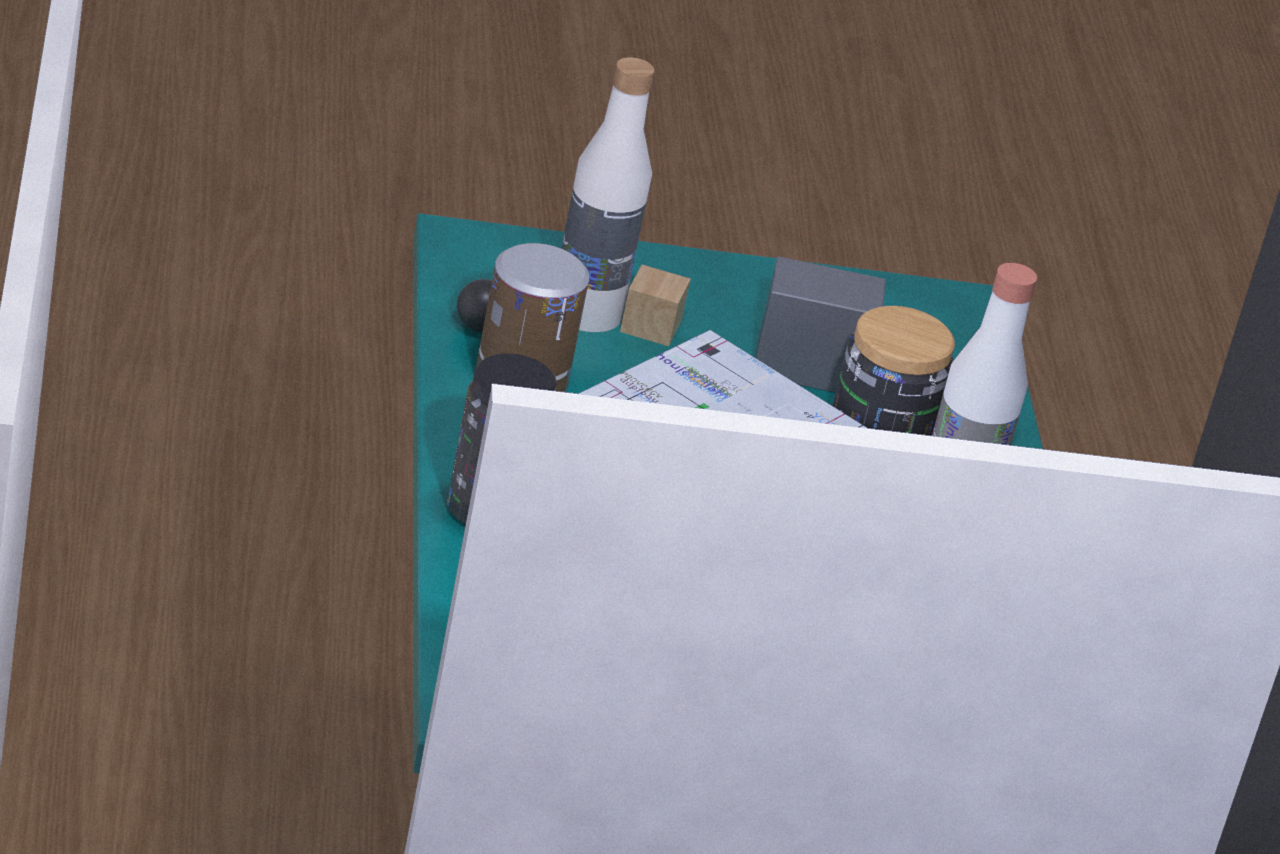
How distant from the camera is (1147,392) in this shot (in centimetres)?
472.2

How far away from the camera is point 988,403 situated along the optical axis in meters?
2.823

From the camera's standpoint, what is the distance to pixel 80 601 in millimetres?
3994

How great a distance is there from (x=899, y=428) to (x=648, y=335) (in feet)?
0.864

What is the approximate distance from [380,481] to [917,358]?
1.497 m

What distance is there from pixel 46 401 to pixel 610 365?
1423 millimetres

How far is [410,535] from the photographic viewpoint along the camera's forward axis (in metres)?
4.196

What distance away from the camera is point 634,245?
3028mm

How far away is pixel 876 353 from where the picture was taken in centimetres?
287.2

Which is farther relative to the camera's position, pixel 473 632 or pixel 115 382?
pixel 115 382

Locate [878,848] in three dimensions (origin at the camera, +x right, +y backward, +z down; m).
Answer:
(0.157, -2.479, 0.278)

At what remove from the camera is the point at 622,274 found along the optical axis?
9.957 feet

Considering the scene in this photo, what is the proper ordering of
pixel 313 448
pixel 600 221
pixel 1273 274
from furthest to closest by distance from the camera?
pixel 313 448, pixel 1273 274, pixel 600 221

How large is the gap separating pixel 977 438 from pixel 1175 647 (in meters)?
0.473

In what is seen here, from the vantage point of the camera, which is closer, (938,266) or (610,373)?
(610,373)

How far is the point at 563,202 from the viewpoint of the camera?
485.2 centimetres

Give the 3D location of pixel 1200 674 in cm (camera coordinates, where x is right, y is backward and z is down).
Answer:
(36.0, -240.9, 15.9)
